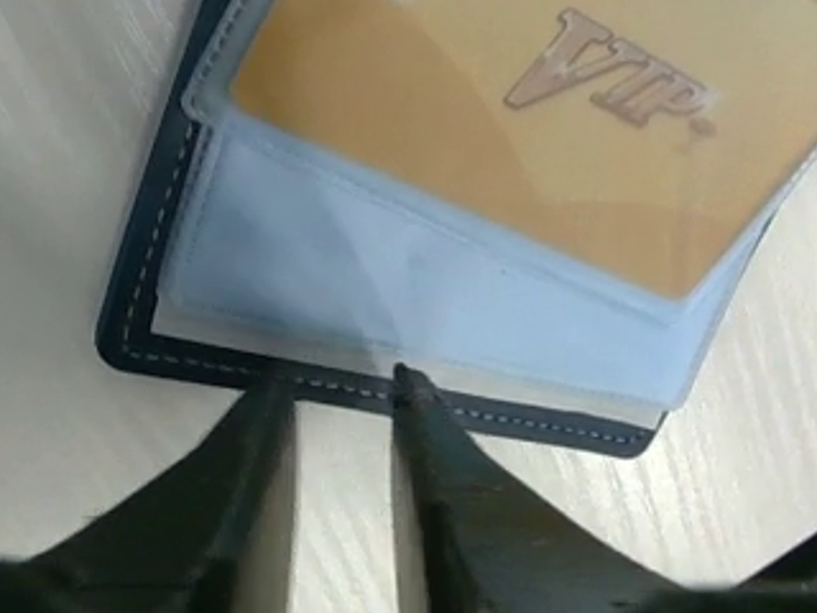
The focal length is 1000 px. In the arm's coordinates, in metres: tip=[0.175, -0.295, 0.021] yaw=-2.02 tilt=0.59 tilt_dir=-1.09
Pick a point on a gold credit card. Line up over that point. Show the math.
Gold credit card: at (614, 111)
Where the gripper would land: (327, 377)
Gap right in the image ~ 0.041 m
Gap up in the image ~ 0.040 m
Image right, in the arm's axes = (cos(yaw), sin(yaw)) = (cos(-2.02), sin(-2.02)) = (-0.434, -0.901)
Image up, in the arm's axes = (-sin(yaw), cos(yaw)) = (0.901, -0.434)
Move = gap right * image right + gap up * image up = 0.041 * (-0.434, -0.901) + 0.040 * (0.901, -0.434) = (0.018, -0.054) m
Goal = tip + move = (0.175, -0.295) + (0.018, -0.054) = (0.193, -0.349) m
Distance to move = sqrt(0.018**2 + (-0.054)**2) = 0.057 m
Lined up to begin with (within 0.02 m)? 0.057 >= 0.02, so no
